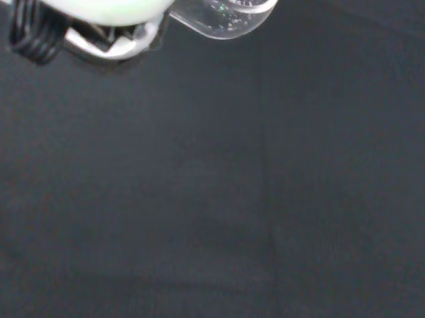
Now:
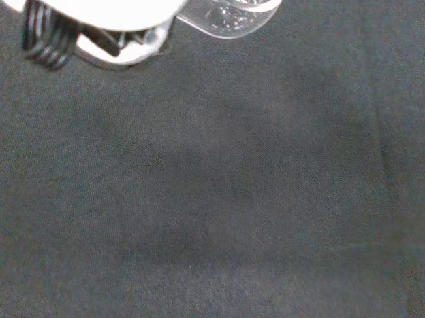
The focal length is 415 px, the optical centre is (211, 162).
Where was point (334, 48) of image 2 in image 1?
[249, 166]
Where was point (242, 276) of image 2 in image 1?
[196, 292]
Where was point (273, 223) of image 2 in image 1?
[213, 264]
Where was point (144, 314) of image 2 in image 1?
[144, 310]
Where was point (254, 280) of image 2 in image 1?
[202, 294]
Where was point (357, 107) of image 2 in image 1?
[260, 200]
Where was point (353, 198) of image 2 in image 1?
[256, 251]
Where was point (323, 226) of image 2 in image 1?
[239, 266]
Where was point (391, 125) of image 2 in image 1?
[279, 211]
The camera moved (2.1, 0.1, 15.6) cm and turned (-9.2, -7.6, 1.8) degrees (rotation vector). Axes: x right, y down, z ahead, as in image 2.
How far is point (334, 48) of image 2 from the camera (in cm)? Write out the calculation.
In image 1: (249, 166)
Lens distortion: small
Without the rotation = (249, 166) rotated by (9.2, 7.6, -1.8) degrees = (305, 96)
Disparity in y = 96 - 48 = 48 px
Pixels from centre = 96 - 162 = -66 px
Depth = (focal length * move down - pixels from centre * move ahead) / disparity = (415 * 0.1 - (-66) * 15.6) / 48 = (41.5 - (-1029.6)) / 48 = 1071.1 / 48 = 22.3 cm
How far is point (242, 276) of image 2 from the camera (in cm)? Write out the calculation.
In image 1: (196, 292)
Lens distortion: small
Without the rotation = (196, 292) rotated by (9.2, 7.6, -1.8) degrees = (254, 222)
Disparity in y = 222 - 276 = -54 px
Pixels from centre = 222 - 162 = 60 px
Depth = (focal length * move down - pixels from centre * move ahead) / disparity = (415 * 0.1 - 60 * 15.6) / (-54) = (41.5 - 936) / (-54) = -894.5 / (-54) = 16.6 cm
